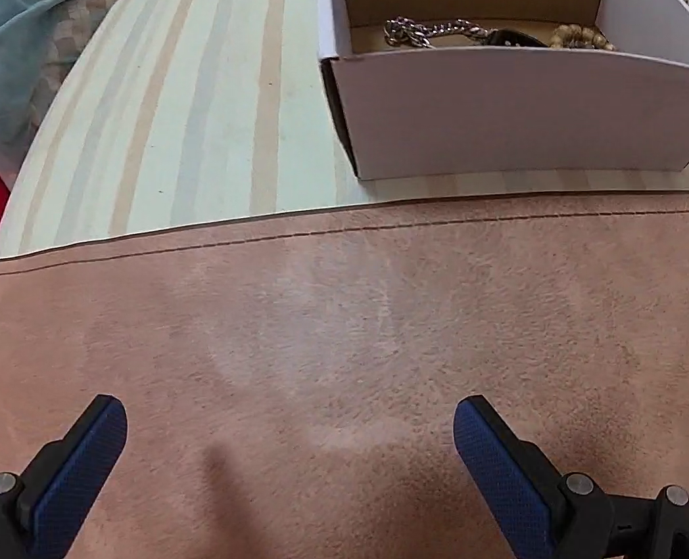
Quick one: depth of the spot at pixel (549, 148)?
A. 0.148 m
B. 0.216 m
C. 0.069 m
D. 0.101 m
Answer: A.
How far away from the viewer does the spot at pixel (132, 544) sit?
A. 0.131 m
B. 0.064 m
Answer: A.
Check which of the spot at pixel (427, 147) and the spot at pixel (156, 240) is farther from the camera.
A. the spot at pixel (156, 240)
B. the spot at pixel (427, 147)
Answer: A.
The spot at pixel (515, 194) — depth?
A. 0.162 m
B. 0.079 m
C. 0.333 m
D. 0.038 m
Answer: A.
